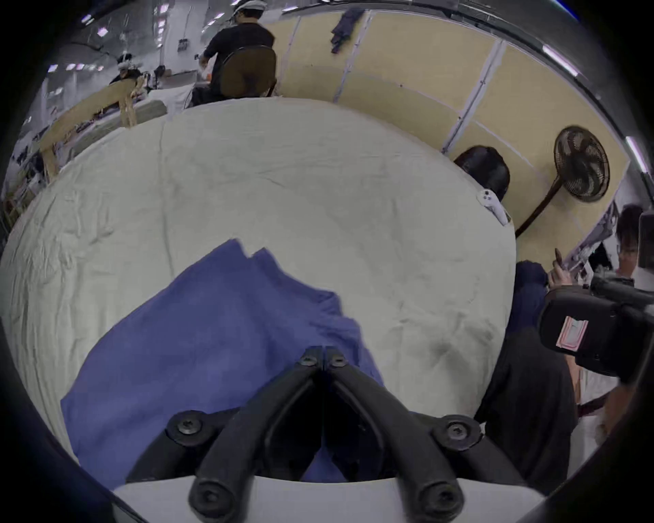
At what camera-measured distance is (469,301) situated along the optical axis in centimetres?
20.8

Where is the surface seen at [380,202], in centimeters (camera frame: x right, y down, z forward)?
(8.2, -9.2, 28.1)

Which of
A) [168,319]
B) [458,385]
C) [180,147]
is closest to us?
[168,319]

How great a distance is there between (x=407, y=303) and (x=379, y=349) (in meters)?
0.061

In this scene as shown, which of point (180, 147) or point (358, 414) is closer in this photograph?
point (358, 414)

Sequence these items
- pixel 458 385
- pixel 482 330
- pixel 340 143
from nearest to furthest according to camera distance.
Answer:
pixel 458 385
pixel 482 330
pixel 340 143

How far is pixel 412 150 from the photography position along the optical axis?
54.2 centimetres

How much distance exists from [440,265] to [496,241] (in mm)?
268

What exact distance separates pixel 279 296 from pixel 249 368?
0.059 metres

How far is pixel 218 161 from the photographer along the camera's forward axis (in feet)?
0.861

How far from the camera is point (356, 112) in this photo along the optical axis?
79.9 cm

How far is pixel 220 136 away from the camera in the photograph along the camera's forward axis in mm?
323

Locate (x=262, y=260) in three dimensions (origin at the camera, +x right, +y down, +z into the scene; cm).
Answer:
(-5.4, -0.2, 15.7)

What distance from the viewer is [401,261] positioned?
0.218m

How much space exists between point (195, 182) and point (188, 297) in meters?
0.189

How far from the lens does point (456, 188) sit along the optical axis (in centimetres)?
44.2

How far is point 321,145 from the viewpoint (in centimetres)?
36.8

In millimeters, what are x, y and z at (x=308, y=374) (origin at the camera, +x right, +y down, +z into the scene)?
(-9, 50, 78)

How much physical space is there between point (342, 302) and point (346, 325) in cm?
3.8

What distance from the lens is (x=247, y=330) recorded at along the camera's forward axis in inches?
5.01

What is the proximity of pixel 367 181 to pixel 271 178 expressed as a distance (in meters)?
0.162

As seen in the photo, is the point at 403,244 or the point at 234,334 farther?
the point at 403,244

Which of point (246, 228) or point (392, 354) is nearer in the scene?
point (392, 354)
